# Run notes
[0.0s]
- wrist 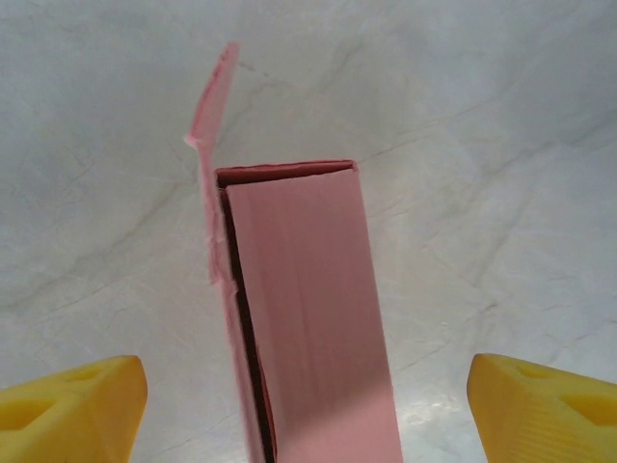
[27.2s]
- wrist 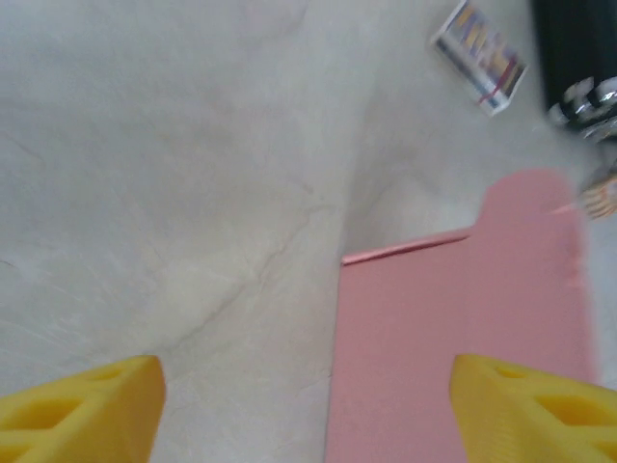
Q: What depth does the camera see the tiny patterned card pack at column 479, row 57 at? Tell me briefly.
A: Close to 32.1 cm.
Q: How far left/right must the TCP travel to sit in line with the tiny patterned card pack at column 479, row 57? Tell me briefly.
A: Probably 15.1 cm to the right.
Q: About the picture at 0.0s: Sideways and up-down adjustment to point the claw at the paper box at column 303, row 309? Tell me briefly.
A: Move the gripper 0.0 cm to the left and 0.9 cm up.
